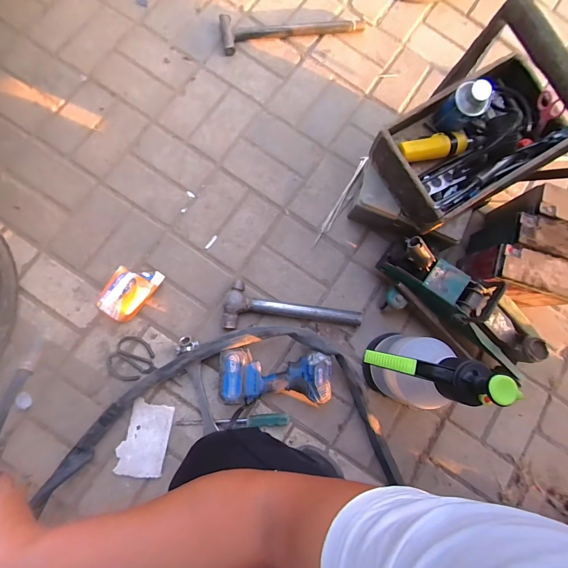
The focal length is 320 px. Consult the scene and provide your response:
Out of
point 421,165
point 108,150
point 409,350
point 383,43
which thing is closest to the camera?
point 409,350

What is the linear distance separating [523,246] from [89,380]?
0.952 metres

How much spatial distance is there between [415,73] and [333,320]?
28.05 inches

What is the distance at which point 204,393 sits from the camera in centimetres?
69.7

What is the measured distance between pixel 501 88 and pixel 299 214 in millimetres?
520

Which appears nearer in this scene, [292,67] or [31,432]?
[31,432]

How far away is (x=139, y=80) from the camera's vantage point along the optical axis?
0.821 meters

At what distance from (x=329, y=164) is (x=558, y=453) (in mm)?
892

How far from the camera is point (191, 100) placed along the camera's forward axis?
2.687 ft

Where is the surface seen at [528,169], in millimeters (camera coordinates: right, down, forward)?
(442, -206, 569)

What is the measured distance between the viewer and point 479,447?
2.376 ft

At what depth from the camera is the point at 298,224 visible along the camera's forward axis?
30.80 inches

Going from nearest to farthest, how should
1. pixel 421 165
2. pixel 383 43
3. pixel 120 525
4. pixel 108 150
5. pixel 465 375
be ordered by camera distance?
pixel 120 525 < pixel 465 375 < pixel 421 165 < pixel 108 150 < pixel 383 43

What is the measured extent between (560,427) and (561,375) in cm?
12.4

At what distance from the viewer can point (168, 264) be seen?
0.751m

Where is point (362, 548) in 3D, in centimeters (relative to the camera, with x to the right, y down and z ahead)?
(5.1, 17.0, 20.1)

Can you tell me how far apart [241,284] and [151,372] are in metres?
0.274

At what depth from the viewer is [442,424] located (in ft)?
2.378

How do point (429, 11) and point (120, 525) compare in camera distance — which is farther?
point (429, 11)

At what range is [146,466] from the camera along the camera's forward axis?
0.674m

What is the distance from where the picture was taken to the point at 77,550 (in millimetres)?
286

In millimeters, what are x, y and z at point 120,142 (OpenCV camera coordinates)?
(-394, -343, 787)

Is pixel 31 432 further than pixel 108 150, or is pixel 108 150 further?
pixel 108 150
